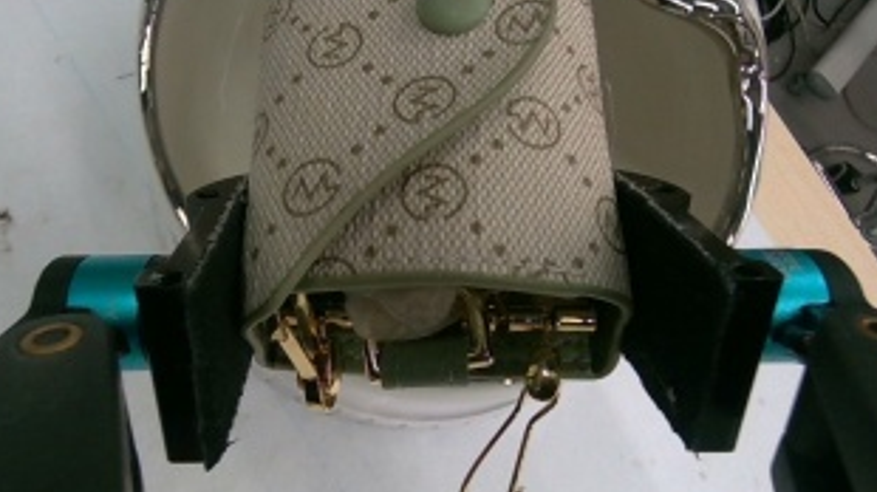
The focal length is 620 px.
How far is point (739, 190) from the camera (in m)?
0.118
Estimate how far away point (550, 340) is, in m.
0.093
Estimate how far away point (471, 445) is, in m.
0.196
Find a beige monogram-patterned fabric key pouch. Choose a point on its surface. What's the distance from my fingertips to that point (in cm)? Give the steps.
Where the fingertips would meet: at (429, 286), depth ≈ 11.2 cm
Beige monogram-patterned fabric key pouch: at (434, 224), depth ≈ 8.5 cm
Ahead = object depth − fingertip depth = 8.5 − 11.2 = -2.7 cm
Right of the fingertips ≈ -0.2 cm
Down from the fingertips ≈ -1.0 cm
Distance = √(ahead² + right² + down²) = √((-2.7)² + (-0.2)² + (-1.0)²) = 2.9 cm
